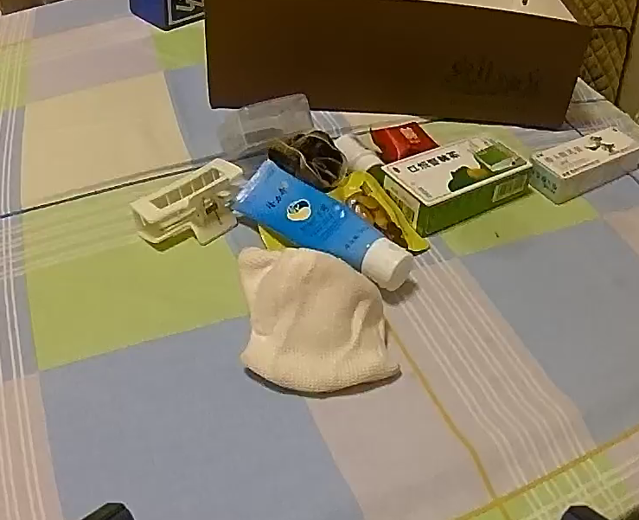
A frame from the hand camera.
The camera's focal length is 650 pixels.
Q1. What distance is the white cloth located at (316, 325) from the camera at? (Unit: cm)
A1. 36.2 centimetres

Q2. Please estimate how far the green carton located at (459, 187) lies from the open brown box located at (390, 57). (Unit: cm)
A2. 15.8 centimetres

Q3. Is the blue tube located at (321, 221) nearer to the point the photo was taken from than the open brown box located at (390, 57)? Reply YES or NO.
A3. YES

Q4. Which of the white carton located at (586, 158) and the point at (3, 48) is at the greater distance from the camera?
A4. the point at (3, 48)

Q5. How far is the green carton located at (459, 187) from me, looking through this camera? (Unit: cm)
A5. 47.2 centimetres

Q6. How far is the white clip located at (187, 206) away from the blue tube located at (321, 221)? (Unit: cm)
A6. 9.5 centimetres

Q7. camera to the white clip located at (187, 206) distance pls
(Unit: cm)
A7. 45.0 centimetres

